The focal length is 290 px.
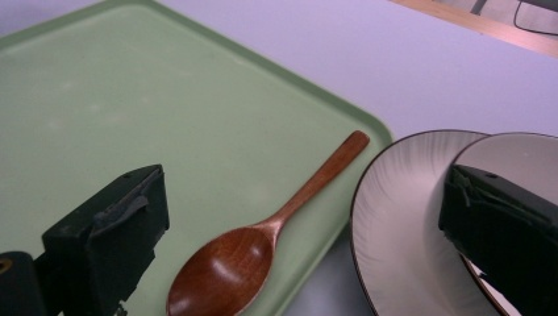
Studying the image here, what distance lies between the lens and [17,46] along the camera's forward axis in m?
0.298

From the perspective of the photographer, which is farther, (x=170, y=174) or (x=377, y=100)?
(x=377, y=100)

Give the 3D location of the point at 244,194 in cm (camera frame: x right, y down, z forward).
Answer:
(-2.4, 2.6, 20.4)

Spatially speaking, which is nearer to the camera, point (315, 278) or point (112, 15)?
point (315, 278)

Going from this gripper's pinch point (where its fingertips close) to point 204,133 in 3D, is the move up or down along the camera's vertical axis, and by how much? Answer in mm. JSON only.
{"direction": "up", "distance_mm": 26}

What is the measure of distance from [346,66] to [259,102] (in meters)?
0.110

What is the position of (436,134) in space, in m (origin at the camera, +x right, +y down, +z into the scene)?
(0.116, -0.017, 0.210)

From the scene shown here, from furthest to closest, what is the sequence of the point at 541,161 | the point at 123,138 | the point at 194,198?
the point at 123,138, the point at 194,198, the point at 541,161

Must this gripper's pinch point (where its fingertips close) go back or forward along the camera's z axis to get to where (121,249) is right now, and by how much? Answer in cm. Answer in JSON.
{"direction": "back", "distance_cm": 4.6}

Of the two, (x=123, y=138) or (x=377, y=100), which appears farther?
(x=377, y=100)

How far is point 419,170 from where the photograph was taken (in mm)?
210

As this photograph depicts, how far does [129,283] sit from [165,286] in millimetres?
110

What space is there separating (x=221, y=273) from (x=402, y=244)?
0.372ft

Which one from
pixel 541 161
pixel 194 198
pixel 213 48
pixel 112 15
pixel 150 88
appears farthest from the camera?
pixel 112 15

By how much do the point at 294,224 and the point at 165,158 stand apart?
4.36 inches

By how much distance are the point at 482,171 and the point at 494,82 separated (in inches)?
11.28

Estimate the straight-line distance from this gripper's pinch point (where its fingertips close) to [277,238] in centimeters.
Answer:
7.9

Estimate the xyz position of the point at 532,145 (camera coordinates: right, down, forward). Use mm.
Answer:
(135, -6, 151)

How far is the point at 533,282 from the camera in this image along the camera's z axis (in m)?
0.064

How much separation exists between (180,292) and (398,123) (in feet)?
0.714

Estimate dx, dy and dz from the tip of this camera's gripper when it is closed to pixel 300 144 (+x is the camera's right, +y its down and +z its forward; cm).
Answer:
(0.9, -1.8, 12.2)

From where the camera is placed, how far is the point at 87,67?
0.282 metres

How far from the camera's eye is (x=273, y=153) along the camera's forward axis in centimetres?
22.7

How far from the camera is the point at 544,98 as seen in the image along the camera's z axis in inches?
11.29

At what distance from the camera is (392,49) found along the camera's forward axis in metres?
0.329

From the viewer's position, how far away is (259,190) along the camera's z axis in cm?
20.6

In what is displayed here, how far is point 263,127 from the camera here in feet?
0.800
